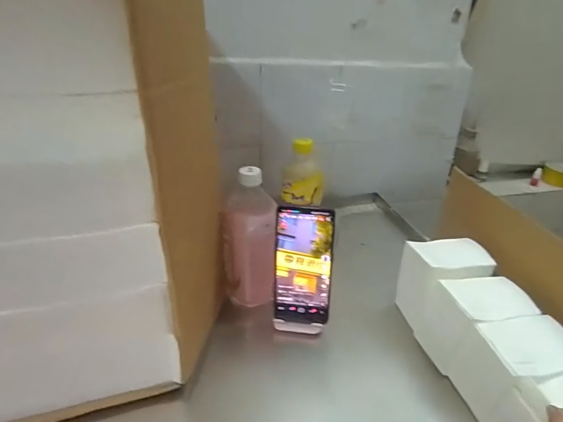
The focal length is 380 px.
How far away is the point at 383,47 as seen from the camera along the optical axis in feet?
2.302

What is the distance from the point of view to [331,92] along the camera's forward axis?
0.712m

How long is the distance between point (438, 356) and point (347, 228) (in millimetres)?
351

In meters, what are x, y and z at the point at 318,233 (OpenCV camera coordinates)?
(0.048, 0.028, 0.479)

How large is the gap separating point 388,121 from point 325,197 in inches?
8.18

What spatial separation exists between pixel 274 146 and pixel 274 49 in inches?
7.01

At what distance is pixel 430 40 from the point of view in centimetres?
71.9

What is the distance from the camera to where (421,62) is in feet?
2.397

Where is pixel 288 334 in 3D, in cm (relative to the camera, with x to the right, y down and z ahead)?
(1.0, 17.0, 52.1)

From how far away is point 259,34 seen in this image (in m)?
0.643

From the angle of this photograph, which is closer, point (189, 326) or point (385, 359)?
point (189, 326)

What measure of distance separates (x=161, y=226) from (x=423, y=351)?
0.357 metres

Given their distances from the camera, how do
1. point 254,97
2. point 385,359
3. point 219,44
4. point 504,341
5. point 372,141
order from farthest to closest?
point 372,141, point 254,97, point 219,44, point 385,359, point 504,341

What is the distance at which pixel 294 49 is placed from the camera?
0.667 meters

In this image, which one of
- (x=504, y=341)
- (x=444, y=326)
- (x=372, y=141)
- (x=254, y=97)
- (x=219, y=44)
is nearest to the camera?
(x=504, y=341)

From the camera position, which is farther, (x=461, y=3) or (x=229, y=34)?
(x=461, y=3)

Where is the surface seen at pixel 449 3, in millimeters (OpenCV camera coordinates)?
(321, -396, 698)

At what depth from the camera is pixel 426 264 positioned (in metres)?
0.468

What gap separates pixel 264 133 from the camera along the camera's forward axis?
734 mm

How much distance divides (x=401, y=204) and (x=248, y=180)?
447mm

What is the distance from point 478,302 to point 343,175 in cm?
43.8

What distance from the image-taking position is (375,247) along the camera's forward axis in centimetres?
70.4

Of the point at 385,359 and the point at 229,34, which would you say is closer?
the point at 385,359
